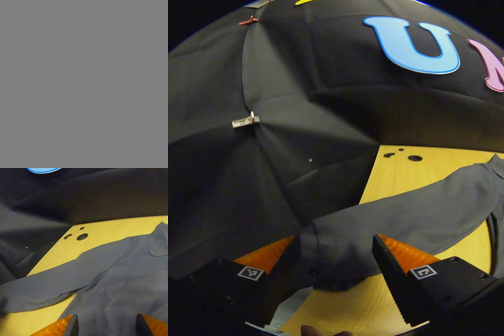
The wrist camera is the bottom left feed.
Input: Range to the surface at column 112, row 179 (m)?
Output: 0.418 m.
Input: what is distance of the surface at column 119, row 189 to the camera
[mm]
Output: 450 mm.
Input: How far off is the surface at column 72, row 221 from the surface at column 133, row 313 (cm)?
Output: 54.1 cm.
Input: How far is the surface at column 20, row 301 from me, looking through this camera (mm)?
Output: 391 mm.
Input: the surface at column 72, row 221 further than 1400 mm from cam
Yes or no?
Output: No.
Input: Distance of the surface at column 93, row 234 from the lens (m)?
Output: 0.586 m.
